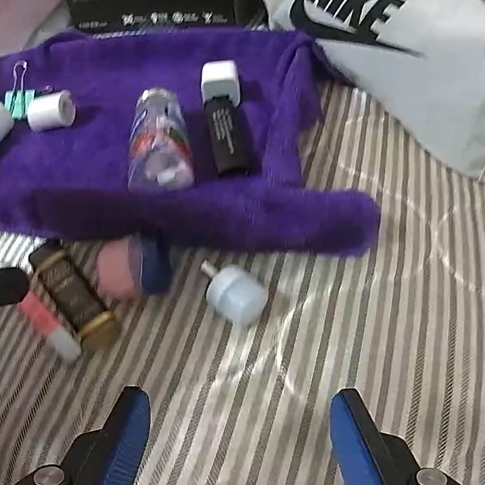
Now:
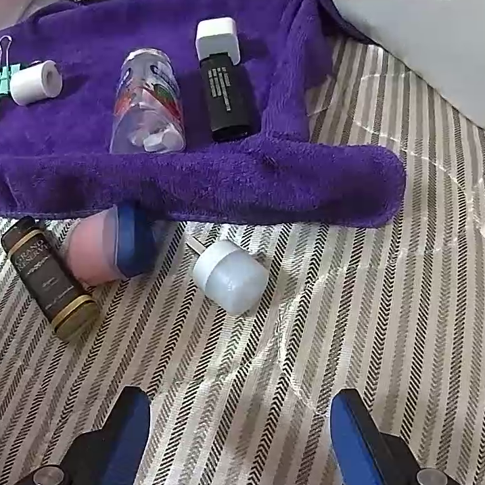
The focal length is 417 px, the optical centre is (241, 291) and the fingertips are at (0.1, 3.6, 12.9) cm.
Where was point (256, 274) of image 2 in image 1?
[259, 295]
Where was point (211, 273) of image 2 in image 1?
[223, 294]
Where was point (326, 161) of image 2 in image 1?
[318, 204]
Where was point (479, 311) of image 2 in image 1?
[440, 327]
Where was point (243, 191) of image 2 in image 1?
[248, 228]
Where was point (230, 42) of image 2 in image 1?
[232, 86]
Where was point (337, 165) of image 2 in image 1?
[327, 208]
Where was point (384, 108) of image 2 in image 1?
[365, 150]
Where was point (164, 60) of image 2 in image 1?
[173, 101]
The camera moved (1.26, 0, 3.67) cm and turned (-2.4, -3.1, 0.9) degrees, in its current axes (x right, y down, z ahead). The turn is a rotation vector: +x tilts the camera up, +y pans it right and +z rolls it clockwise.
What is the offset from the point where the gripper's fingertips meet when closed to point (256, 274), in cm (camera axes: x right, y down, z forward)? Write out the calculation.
Match in image 1: (259, 295)
Lens distortion: small
Corrected for the turn = (259, 295) rotated by (2.4, 3.1, -0.9) degrees = (282, 277)
Parallax in x = 282 - 256 = 26 px
Pixels from centre = 282 - 241 = 41 px
Depth = (focal length · move right - pixels from centre · move ahead) / parallax = (417 · 1.26 - 41 · 3.67) / 26 = (525.42 - 150.47) / 26 = 374.95 / 26 = 14.4 cm
Right of the camera = (x - centre x) · depth / focal length = (256 - 241) · 14.4 / 417 = 0.5 cm
Down from the camera = (y - centre y) · depth / focal length = (274 - 291) · 14.4 / 417 = -0.6 cm
From the fingertips = (right, down, depth) - fingertips = (0.5, -0.6, 14.4) - (0.1, 3.6, 12.9) = (0.4, -4.2, 1.5) cm
Is that point where the fingertips would close? no
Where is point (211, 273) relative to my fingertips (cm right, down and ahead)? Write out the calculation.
Match in image 1: (223, 294)
Lens distortion: small
Corrected for the turn = (223, 294) rotated by (2.4, 3.1, -0.9) degrees = (245, 277)
Parallax in x = 245 - 211 = 34 px
Pixels from centre = 245 - 241 = 4 px
Depth = (focal length · move right - pixels from centre · move ahead) / parallax = (417 · 1.26 - 4 · 3.67) / 34 = (525.42 - 14.68) / 34 = 510.74 / 34 = 15.0 cm
Right of the camera = (x - centre x) · depth / focal length = (211 - 241) · 15.0 / 417 = -1.1 cm
Down from the camera = (y - centre y) · depth / focal length = (273 - 291) · 15.0 / 417 = -0.6 cm
From the fingertips = (right, down, depth) - fingertips = (-1.1, -0.6, 15.0) - (0.1, 3.6, 12.9) = (-1.2, -4.2, 2.1) cm
Is that point where the fingertips would close? no
